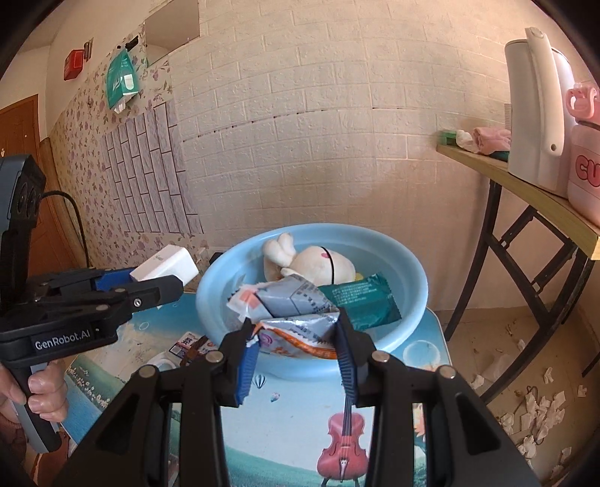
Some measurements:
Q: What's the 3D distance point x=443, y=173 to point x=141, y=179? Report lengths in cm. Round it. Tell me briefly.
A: Around 123 cm.
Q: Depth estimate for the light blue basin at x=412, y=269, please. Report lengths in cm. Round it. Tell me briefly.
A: 23 cm or so.
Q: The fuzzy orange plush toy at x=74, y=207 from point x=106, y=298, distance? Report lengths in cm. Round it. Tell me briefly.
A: This image doesn't seem to have a fuzzy orange plush toy in it.
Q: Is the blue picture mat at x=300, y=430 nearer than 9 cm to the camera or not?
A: no
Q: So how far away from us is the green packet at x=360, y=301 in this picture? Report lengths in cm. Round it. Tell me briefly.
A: About 20 cm.
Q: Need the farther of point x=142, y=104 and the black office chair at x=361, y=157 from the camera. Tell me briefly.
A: There isn't a black office chair in this view.
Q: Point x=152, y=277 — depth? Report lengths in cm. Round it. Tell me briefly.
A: 14 cm, roughly.
